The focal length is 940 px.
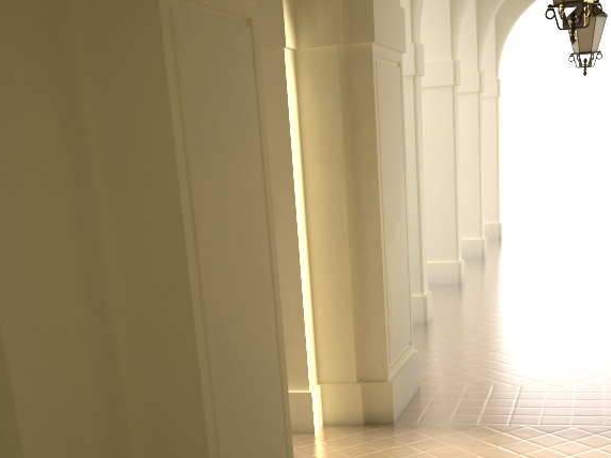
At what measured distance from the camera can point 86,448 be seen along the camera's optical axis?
4622mm

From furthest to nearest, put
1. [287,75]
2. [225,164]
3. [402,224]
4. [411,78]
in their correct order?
[411,78], [402,224], [287,75], [225,164]

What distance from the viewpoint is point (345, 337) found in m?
9.29

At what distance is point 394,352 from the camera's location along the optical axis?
9.63 m

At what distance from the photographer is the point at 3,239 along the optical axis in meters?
4.16

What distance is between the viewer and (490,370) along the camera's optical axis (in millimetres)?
11174

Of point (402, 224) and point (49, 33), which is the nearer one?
point (49, 33)

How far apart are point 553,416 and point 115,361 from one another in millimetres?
5521

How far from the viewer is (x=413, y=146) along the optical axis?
14.3 m

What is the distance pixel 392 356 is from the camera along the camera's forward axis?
9515mm

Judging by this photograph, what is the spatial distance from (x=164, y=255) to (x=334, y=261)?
4452 mm

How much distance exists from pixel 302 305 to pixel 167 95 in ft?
14.8

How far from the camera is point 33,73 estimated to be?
4518 mm

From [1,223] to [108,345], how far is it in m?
1.02

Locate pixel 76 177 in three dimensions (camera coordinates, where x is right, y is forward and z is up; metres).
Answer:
(-1.12, 4.79, 0.24)

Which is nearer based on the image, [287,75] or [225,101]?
[225,101]

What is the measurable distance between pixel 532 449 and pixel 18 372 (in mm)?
5352

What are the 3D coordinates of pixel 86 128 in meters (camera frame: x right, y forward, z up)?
(-1.09, 4.92, 0.48)

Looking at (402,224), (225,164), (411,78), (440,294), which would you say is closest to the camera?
(225,164)

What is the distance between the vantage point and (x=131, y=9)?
15.8 feet

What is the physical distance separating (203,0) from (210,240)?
48.2 inches

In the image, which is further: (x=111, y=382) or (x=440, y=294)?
(x=440, y=294)

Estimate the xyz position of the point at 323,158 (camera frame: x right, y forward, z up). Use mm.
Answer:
(174, 9180, 632)
